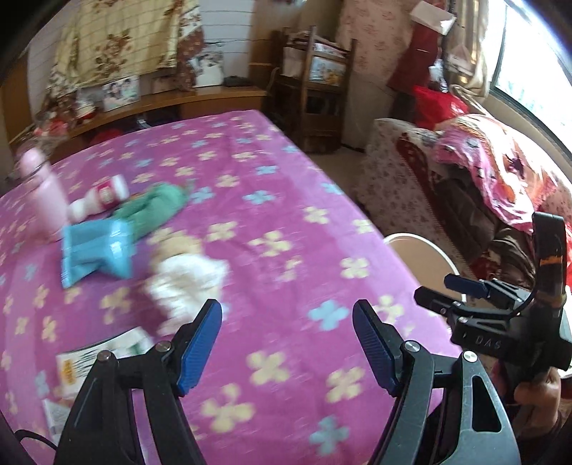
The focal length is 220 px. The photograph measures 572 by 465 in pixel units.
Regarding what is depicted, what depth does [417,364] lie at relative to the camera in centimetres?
6.0

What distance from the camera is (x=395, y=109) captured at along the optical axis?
1.286m

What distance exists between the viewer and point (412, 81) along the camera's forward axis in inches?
36.56

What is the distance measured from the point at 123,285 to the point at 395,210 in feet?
3.170

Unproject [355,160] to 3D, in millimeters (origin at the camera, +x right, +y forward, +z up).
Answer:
(533, 1524, 653)

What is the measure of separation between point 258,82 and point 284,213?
1.609 m

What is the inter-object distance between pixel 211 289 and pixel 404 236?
452 millimetres

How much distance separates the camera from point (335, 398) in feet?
0.579

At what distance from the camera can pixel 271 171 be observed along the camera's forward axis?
0.411 m

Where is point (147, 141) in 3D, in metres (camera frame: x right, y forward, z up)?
(-0.380, 0.467, 0.289)

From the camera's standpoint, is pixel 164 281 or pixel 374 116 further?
pixel 374 116

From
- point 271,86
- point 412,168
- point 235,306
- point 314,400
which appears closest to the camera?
point 314,400

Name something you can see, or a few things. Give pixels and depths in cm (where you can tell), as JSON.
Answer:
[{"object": "green cloth", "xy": [154, 207], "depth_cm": 25.7}, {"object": "white bin", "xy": [421, 250], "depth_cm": 49.4}, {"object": "printed paper packet", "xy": [84, 362]}, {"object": "pink bottle", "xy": [47, 200]}, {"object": "wooden chair", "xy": [314, 89], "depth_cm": 116.7}, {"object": "purple flowered bed cover", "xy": [279, 186], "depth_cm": 38.2}]

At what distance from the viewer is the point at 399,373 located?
0.062 m

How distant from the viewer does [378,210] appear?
98.4 cm

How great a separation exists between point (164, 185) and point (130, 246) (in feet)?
0.326

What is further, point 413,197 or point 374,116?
point 374,116

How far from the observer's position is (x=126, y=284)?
8.56 inches
